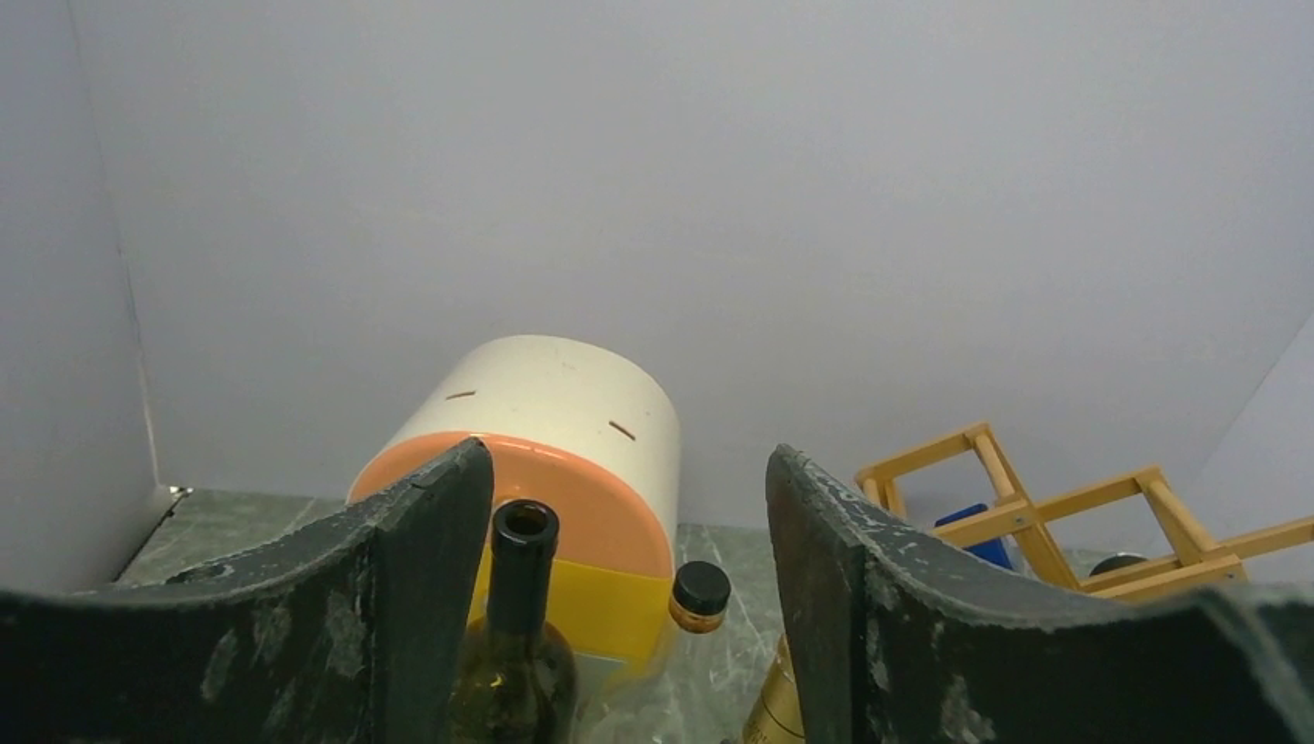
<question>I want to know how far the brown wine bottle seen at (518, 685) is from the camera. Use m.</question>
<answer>0.32 meters</answer>
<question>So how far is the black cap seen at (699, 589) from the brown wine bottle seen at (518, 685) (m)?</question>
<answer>0.10 meters</answer>
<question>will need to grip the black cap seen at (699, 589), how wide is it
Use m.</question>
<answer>0.03 meters</answer>
